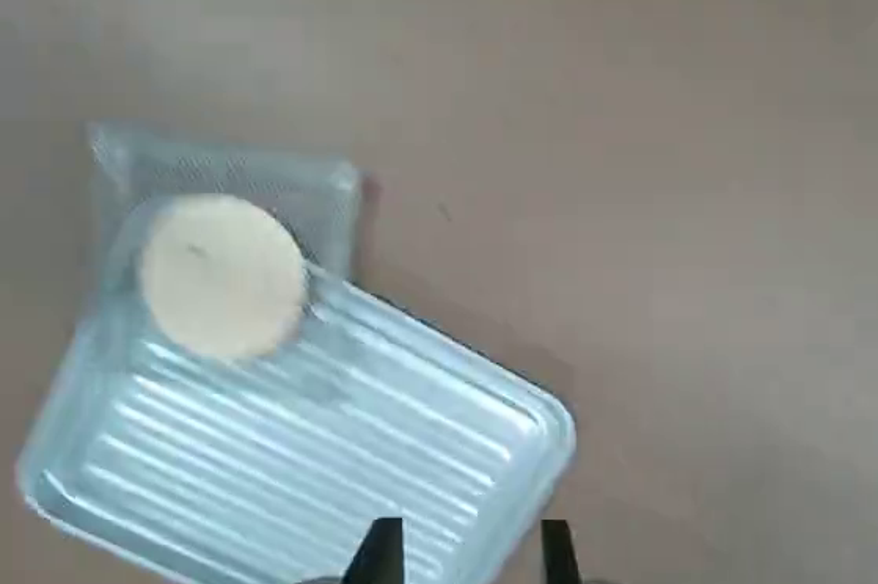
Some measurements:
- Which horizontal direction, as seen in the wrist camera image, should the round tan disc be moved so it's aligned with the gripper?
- Right.
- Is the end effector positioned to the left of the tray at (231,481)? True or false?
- False.
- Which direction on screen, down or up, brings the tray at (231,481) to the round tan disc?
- Up.
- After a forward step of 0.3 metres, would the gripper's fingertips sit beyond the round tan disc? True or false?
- True.
